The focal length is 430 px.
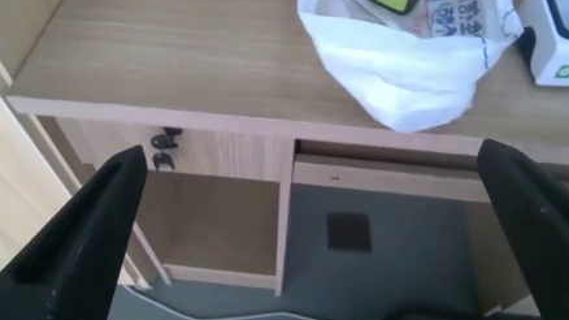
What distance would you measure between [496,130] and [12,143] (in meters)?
0.570

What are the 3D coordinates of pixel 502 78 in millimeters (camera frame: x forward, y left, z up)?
(498, -249, 92)

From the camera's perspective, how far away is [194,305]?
100.9 centimetres

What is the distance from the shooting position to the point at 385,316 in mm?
1015

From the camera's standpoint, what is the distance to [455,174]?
0.533 meters

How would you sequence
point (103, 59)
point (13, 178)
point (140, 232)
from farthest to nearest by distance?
point (140, 232) → point (13, 178) → point (103, 59)

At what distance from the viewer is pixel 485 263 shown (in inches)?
40.77

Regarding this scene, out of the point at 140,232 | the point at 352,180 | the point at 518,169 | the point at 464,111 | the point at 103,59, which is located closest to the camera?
the point at 518,169

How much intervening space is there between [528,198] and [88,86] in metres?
0.454

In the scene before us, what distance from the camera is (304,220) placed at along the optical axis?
3.807 ft

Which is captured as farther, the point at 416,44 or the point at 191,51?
the point at 191,51

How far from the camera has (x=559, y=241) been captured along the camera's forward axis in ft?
0.303

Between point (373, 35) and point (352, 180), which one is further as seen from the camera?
point (352, 180)

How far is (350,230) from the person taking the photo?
3.762 ft

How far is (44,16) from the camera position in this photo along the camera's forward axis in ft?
1.671

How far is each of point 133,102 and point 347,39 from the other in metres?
0.228

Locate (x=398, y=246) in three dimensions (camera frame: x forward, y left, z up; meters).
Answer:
(1.127, -0.299, -0.229)

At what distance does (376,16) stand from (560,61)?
0.208 meters

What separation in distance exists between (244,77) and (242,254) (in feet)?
1.890

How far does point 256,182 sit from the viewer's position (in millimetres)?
1080

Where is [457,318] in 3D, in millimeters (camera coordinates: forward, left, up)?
(1020, -415, -379)

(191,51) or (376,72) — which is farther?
(191,51)

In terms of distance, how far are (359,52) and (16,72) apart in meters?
0.373
